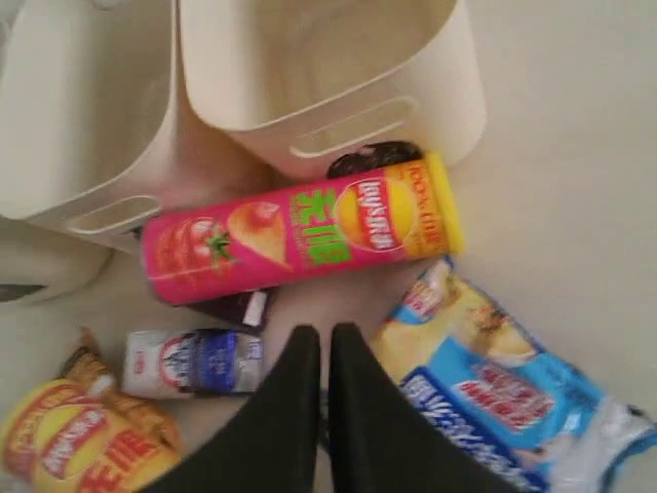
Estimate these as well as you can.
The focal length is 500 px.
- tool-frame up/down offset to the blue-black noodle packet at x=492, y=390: 11.2 cm down
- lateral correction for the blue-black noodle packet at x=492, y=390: right
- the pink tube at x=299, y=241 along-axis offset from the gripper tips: 19.3 cm
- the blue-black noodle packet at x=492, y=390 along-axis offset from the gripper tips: 12.8 cm
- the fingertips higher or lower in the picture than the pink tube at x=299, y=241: lower
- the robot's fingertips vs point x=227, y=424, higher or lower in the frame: higher
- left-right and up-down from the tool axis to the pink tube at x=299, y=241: 1.4 cm to the left / 4.9 cm down
